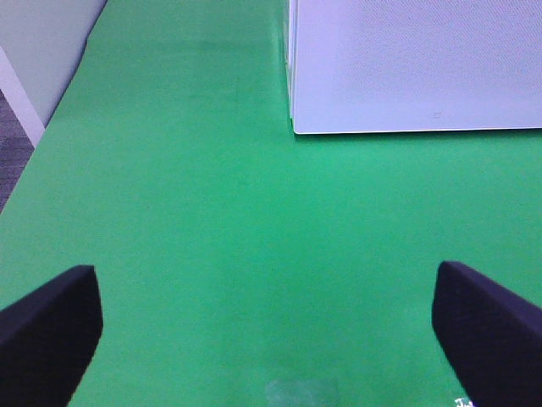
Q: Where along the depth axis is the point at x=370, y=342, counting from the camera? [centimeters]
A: Its depth is about 35.1 centimeters.
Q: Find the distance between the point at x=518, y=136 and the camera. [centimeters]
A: Around 51.5 centimeters.
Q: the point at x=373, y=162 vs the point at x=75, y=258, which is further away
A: The point at x=373, y=162 is further away.
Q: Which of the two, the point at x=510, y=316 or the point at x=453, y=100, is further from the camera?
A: The point at x=453, y=100 is further.
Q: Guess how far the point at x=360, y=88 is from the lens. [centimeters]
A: Close to 47.6 centimeters.
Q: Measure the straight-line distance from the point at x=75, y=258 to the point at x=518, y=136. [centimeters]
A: 52.4 centimeters
